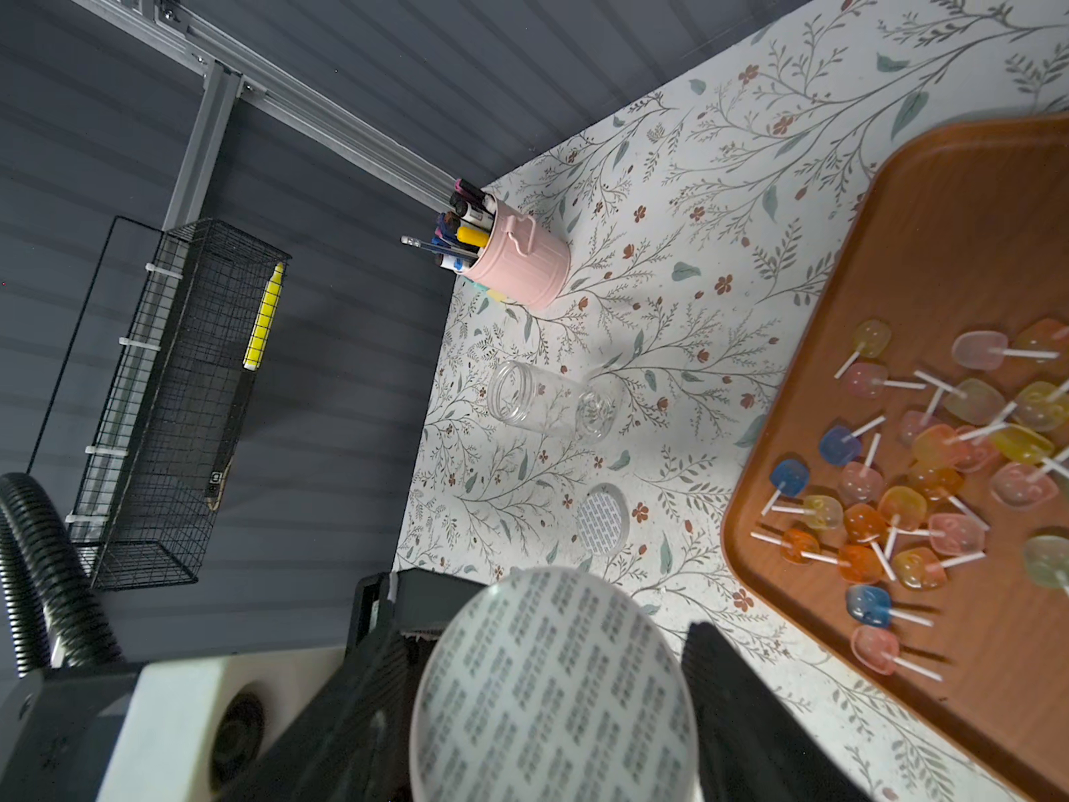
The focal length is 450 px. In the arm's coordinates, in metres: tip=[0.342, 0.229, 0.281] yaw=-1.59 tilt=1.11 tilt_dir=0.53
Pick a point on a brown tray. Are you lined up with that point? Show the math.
Brown tray: at (1020, 221)
Where the gripper would land if lowered straight down: (551, 650)
Error right in the picture ≈ 0.116 m
Error up in the picture ≈ 0.194 m
Picture right, in the arm's axes = (cos(yaw), sin(yaw)) = (cos(-1.59), sin(-1.59)) = (-0.019, -1.000)
Picture up, in the arm's axes = (-sin(yaw), cos(yaw)) = (1.000, -0.019)
Move = error right * picture right + error up * picture up = 0.116 * (-0.019, -1.000) + 0.194 * (1.000, -0.019) = (0.192, -0.120) m
Goal = tip + move = (0.342, 0.229) + (0.192, -0.120) = (0.534, 0.109) m
Length of the move = sqrt(0.192^2 + (-0.120)^2) = 0.226 m
Lined up (within 0.02 m)? 0.226 >= 0.02, so no
